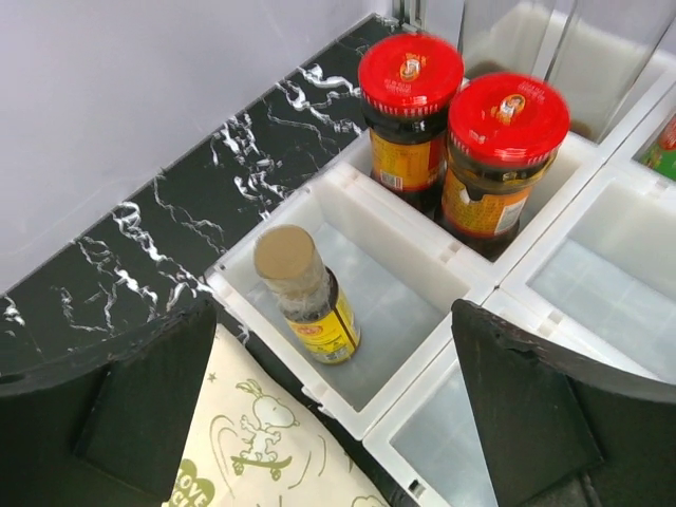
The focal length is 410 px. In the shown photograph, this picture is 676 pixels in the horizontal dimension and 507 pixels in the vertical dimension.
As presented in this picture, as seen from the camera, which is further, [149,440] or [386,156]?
[386,156]

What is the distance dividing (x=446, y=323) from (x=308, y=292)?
8.9cm

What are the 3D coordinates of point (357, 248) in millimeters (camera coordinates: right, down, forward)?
(16, -8, 357)

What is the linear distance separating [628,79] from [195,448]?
374 millimetres

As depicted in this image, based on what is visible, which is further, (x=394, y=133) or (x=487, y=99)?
(x=394, y=133)

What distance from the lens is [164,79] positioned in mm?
373

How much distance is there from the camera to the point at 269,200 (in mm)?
396

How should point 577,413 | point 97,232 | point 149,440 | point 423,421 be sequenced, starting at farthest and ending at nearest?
point 97,232, point 423,421, point 149,440, point 577,413

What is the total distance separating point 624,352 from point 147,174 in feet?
1.476

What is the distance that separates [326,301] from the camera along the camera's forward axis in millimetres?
221

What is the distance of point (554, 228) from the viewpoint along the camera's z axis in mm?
259

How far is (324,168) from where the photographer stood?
1.195 ft

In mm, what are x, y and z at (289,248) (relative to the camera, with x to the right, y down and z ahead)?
(-23, -4, 190)

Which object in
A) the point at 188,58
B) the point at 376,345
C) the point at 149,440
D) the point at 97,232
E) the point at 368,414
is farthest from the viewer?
the point at 97,232

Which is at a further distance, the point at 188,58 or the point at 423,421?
the point at 188,58

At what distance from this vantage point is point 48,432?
0.063 metres

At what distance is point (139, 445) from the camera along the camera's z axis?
9.4cm

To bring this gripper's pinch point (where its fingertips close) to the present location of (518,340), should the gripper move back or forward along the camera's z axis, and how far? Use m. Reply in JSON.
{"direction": "back", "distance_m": 0.044}

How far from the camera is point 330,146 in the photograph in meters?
0.417

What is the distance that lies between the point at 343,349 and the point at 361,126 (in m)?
0.245

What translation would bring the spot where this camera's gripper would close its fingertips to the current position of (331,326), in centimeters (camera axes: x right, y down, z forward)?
(-0.3, 2.1, 9.3)

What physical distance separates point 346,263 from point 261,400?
0.133 metres

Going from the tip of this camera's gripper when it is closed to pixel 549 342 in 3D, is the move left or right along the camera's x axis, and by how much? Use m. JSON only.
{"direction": "right", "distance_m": 0.056}

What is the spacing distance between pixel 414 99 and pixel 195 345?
7.51 inches

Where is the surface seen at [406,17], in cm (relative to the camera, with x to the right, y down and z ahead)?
(8.4, -30.3, 51.6)

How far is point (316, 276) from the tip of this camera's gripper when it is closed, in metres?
0.051

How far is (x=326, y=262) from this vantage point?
35.5 cm
